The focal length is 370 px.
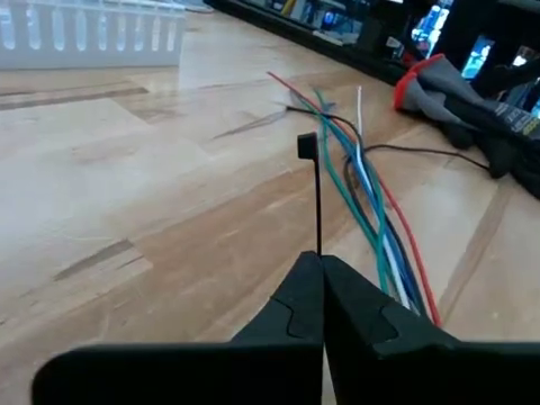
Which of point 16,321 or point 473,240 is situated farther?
point 473,240

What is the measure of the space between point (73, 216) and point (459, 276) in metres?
0.174

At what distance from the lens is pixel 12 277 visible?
0.117 m

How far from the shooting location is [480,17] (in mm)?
688

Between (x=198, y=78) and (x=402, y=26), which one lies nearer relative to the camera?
(x=198, y=78)

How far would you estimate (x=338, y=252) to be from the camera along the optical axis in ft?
0.544

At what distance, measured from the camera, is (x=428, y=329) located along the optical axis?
60mm

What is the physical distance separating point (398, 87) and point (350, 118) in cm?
9.3

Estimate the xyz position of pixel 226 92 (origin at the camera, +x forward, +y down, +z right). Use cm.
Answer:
(29.8, -8.9, -3.5)

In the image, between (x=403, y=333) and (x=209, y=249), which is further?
(x=209, y=249)

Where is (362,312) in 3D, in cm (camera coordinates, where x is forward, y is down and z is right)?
(6.8, 2.1, 1.8)

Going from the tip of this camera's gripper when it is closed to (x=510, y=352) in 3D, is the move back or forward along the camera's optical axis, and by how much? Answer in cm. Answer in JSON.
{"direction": "back", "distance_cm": 7.5}

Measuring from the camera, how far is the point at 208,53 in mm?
381

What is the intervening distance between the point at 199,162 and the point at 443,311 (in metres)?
0.140

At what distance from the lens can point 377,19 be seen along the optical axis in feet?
1.519

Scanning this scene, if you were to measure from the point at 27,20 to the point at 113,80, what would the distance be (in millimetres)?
56

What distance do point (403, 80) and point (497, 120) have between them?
0.341ft

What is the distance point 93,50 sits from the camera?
10.44 inches

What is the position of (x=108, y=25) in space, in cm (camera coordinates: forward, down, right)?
(26.3, -12.5, -11.4)

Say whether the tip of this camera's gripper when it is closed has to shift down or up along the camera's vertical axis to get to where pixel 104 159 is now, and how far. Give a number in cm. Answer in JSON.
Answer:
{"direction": "up", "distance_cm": 4.1}

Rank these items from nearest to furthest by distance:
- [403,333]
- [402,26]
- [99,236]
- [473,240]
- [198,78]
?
[403,333], [99,236], [473,240], [198,78], [402,26]

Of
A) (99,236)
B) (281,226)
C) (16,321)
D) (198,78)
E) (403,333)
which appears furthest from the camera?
(198,78)

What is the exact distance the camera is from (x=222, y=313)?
12.5 centimetres

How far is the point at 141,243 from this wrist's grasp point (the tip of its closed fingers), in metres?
0.073

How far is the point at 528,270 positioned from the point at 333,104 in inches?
8.64

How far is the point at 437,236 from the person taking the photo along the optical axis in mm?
197

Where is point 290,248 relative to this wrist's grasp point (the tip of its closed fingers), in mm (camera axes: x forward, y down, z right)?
(52, 0, -6)
